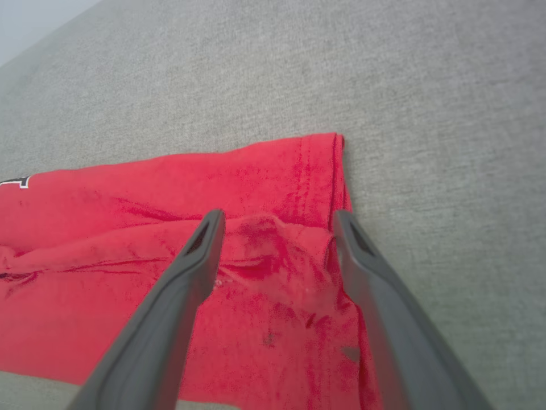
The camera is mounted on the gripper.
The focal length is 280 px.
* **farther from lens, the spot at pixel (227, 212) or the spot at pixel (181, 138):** the spot at pixel (181, 138)
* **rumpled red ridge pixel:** (277, 267)
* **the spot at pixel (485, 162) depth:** 11.7 centimetres
